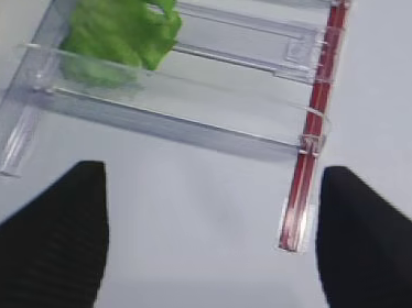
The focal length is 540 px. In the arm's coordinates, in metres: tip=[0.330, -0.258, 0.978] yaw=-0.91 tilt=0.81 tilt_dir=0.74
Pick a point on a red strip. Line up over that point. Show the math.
Red strip: pixel (328, 55)
Going straight down, the gripper lands at: (241, 267)
Error right in the image ≈ 0.057 m
Error up in the image ≈ 0.127 m
Image right, in the arm's axes = (cos(yaw), sin(yaw)) = (cos(-0.91), sin(-0.91)) = (0.614, -0.790)
Image up, in the arm's axes = (-sin(yaw), cos(yaw)) = (0.790, 0.614)
Move = error right * image right + error up * image up = 0.057 * (0.614, -0.790) + 0.127 * (0.790, 0.614) = (0.135, 0.033) m
Goal = tip + move = (0.330, -0.258) + (0.135, 0.033) = (0.465, -0.225) m
Distance to move = sqrt(0.135^2 + 0.033^2) = 0.139 m
Lined up to begin with (within 0.02 m)? 0.139 >= 0.02, so no
